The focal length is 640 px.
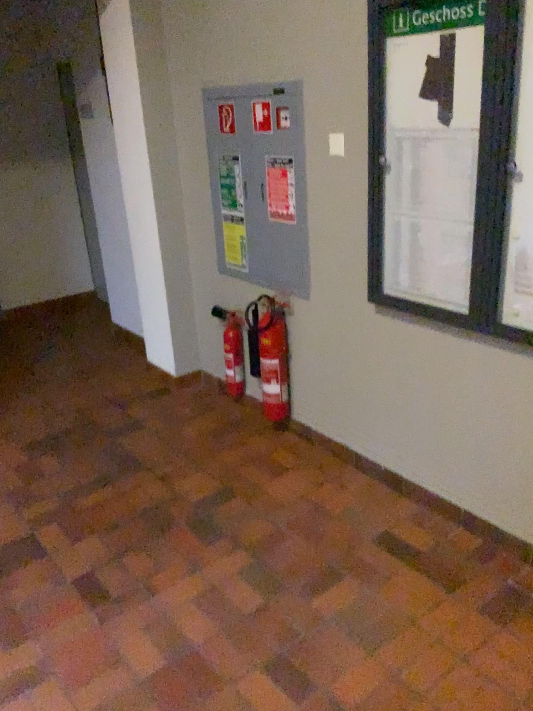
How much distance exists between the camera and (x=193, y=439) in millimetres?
3448

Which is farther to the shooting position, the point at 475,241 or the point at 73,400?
the point at 73,400

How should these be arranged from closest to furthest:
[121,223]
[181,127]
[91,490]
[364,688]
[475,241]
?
[364,688]
[475,241]
[91,490]
[181,127]
[121,223]

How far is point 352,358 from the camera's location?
291cm

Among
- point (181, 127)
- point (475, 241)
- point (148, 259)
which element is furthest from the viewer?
point (148, 259)

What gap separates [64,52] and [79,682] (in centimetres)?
409

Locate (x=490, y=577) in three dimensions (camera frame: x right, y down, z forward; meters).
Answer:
(0.82, 0.81, 2.37)

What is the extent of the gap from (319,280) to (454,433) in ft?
3.02

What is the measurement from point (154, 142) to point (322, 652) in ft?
9.12

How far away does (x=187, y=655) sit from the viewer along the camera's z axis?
6.98ft

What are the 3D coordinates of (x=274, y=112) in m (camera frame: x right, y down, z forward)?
(0.04, -1.09, 2.85)

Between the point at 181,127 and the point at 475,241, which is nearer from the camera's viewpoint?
the point at 475,241

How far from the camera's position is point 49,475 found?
10.5 ft

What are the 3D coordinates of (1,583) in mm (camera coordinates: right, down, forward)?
(-1031, 888, 2504)

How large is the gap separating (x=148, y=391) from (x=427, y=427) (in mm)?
1993

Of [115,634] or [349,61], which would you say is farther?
[349,61]

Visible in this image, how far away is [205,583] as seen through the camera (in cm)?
244

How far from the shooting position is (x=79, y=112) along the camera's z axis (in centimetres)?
460

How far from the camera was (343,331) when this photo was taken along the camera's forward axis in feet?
9.56

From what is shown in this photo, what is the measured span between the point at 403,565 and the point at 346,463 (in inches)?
28.8

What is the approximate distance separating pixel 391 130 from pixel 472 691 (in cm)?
188

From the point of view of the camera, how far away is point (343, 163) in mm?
2598

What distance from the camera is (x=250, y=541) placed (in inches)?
104
